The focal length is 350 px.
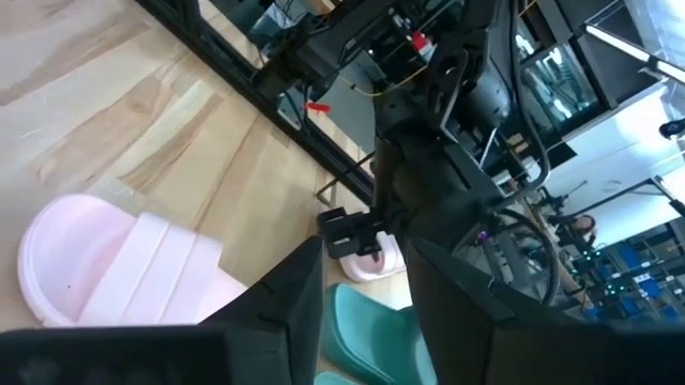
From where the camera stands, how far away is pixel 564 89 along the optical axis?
4.480 m

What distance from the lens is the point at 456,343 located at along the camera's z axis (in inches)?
2.89

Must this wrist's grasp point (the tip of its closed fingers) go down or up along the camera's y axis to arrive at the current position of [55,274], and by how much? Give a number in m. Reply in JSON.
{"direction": "down", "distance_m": 0.038}

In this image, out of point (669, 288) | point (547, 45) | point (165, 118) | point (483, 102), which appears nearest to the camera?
point (483, 102)

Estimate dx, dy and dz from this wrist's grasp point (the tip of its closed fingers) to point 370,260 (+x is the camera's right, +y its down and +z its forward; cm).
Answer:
(2.7, 6.7, 32.1)

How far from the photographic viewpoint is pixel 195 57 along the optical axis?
52.6 cm

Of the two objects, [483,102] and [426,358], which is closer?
[483,102]

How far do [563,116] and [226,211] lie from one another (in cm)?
526.7

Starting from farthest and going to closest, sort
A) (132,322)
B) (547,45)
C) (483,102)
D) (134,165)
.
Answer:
(547,45) > (134,165) > (483,102) > (132,322)

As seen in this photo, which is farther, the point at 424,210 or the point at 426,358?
the point at 426,358

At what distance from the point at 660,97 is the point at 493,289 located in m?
5.512

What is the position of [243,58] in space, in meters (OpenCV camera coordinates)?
(-0.167, -0.228, 0.598)

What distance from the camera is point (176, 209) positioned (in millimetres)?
356

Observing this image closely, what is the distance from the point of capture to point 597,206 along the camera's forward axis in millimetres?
3677

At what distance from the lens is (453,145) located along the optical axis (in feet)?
0.926

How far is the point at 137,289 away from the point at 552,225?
395.8 cm

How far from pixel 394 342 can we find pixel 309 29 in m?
0.427

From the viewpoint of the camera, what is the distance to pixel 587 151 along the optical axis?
436.7 centimetres

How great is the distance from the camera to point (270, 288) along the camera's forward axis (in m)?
0.070

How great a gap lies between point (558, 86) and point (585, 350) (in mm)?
5428

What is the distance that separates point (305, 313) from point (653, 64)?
421.2 cm

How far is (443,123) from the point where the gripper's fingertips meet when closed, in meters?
0.196

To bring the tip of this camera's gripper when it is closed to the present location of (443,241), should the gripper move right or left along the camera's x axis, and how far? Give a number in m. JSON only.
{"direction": "right", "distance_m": 0.064}

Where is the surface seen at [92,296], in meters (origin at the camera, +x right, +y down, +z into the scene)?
(-0.162, 0.070, 0.226)

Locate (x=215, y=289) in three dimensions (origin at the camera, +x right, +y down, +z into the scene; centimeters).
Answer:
(-11.2, 8.8, 31.1)

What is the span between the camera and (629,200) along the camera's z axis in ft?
11.699
